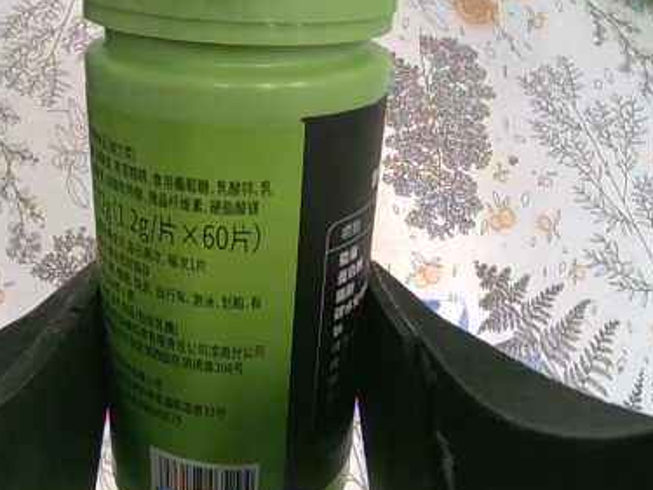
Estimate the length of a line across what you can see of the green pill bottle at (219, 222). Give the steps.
Physical size ≈ 4.5 cm
Edges: (94, 216), (372, 230)
Size in the image = sqrt((372 - 94)^2 + (230 - 216)^2) = 278 px
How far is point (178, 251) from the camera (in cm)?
10.0
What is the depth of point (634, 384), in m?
0.376
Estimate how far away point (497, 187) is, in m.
0.402
